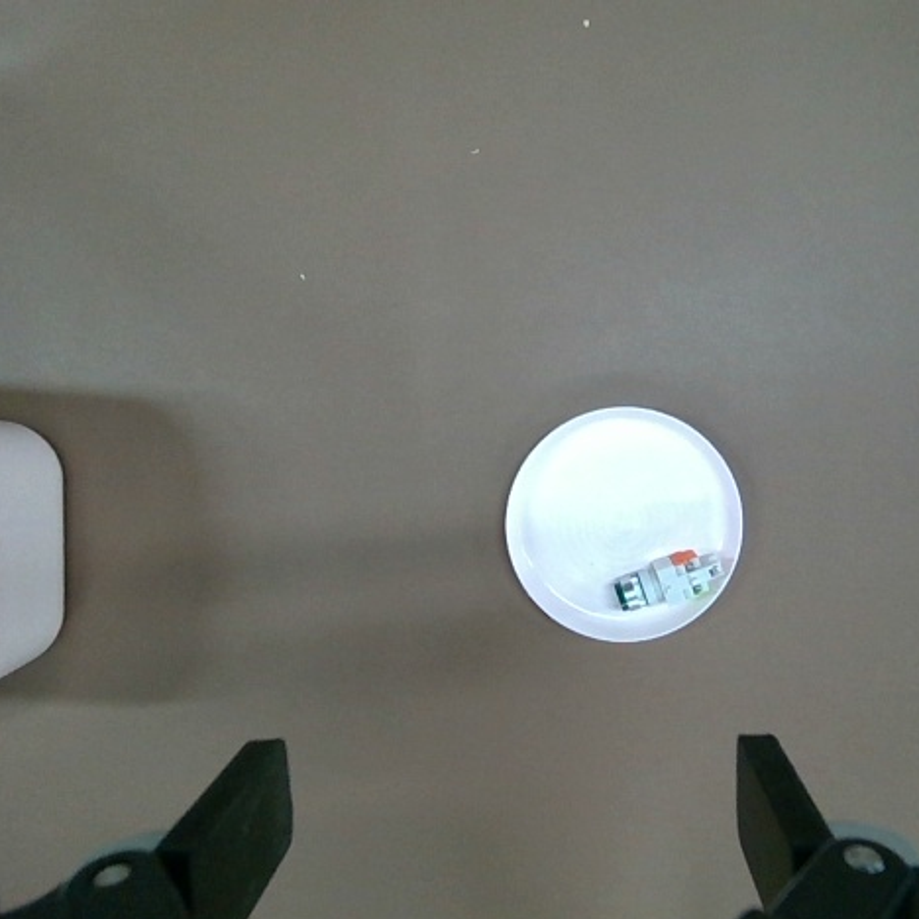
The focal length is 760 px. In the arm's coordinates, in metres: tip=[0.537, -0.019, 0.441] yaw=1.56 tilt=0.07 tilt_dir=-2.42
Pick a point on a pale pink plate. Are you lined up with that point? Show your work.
Pale pink plate: pixel (609, 501)
Going straight down, the gripper lands at: (570, 512)
Gap right in the image ≈ 0.032 m
Gap up in the image ≈ 0.008 m
Image right, in the arm's axes = (cos(yaw), sin(yaw)) = (cos(1.56), sin(1.56)) = (0.011, 1.000)
Image up, in the arm's axes = (-sin(yaw), cos(yaw)) = (-1.000, 0.011)
Move = gap right × image right + gap up × image up = 0.032 × (0.011, 1.000) + 0.008 × (-1.000, 0.011) = (-0.008, 0.032) m
Goal = tip + move = (0.537, -0.019) + (-0.008, 0.032) = (0.529, 0.013) m
Distance to move = √((-0.008)² + 0.032²) = 0.033 m
Lined up (within 0.02 m)? 0.033 ≥ 0.02, so no
